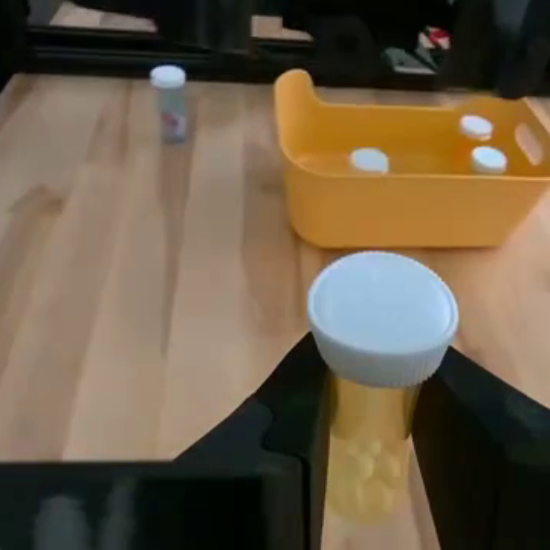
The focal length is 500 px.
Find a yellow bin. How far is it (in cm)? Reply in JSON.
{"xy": [428, 205], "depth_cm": 33.3}
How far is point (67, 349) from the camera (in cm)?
29.2
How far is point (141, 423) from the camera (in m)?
0.265
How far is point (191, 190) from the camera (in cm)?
40.1
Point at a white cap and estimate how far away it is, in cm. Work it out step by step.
Location: (381, 300)
Edges: (309, 320), (457, 320)
Size in the image = 457 - 309 = 148 px
Actual size ~ 2.4 cm
Depth = focal length * actual size / size in the image = 500 * 2.4 / 148 = 8.1 cm
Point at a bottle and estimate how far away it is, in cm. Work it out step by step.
Location: (167, 75)
Edges: (167, 66), (170, 142)
Size in the image = sqrt((170 - 167)**2 + (142 - 66)**2) = 76 px
Actual size ~ 6.3 cm
Depth = focal length * actual size / size in the image = 500 * 6.3 / 76 = 41.4 cm
